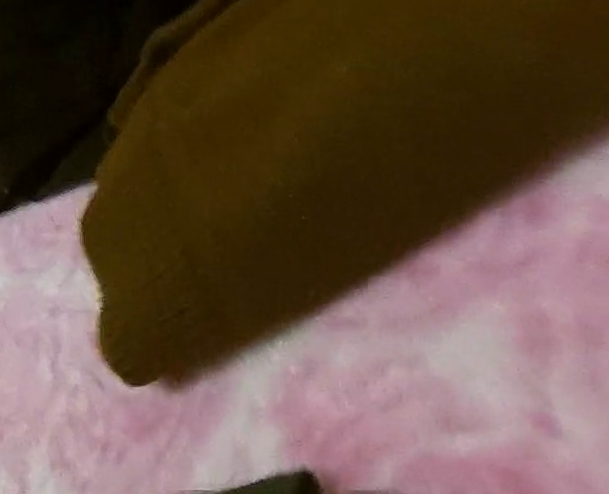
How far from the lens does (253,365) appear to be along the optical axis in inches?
8.88

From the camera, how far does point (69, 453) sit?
0.844 feet

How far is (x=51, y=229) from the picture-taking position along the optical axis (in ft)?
1.21

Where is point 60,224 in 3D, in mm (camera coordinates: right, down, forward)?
(-153, -18, 365)

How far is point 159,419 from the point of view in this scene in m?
0.23

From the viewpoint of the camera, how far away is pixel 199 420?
223 mm

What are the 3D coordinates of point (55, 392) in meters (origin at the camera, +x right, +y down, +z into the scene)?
(-0.127, 0.072, 0.286)

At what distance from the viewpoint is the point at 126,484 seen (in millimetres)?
227

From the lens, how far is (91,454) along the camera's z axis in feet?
0.81

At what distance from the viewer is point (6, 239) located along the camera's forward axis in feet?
1.32

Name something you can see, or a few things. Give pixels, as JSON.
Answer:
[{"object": "folded brown garment", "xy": [400, 118]}]
